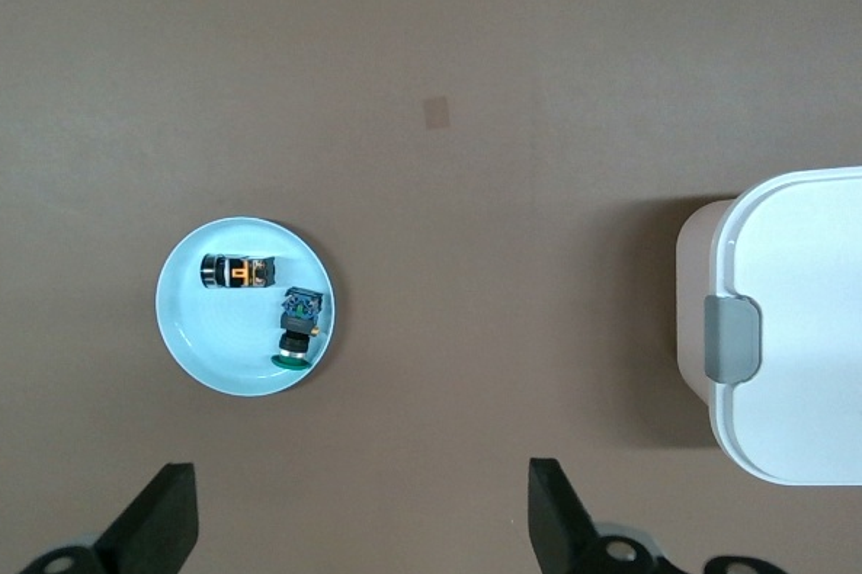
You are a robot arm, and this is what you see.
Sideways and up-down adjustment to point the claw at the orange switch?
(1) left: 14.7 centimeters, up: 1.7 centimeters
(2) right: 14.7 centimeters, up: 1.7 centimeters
(1) left: 14.7 centimeters, up: 1.7 centimeters
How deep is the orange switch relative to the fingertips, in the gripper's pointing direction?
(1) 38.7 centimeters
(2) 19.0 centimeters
(1) 38.7 centimeters
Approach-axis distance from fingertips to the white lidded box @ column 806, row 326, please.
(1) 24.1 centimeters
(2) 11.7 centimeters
(1) 24.1 centimeters
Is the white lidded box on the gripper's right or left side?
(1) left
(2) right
(2) right
